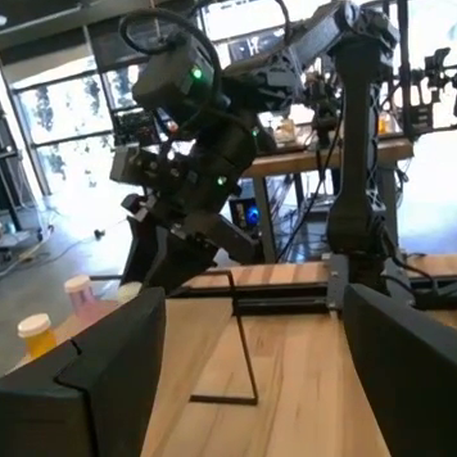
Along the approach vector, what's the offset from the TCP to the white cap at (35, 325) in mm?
216 millimetres
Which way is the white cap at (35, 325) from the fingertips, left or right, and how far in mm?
168 millimetres to the left
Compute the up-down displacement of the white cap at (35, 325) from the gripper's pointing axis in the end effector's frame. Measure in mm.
145 millimetres down
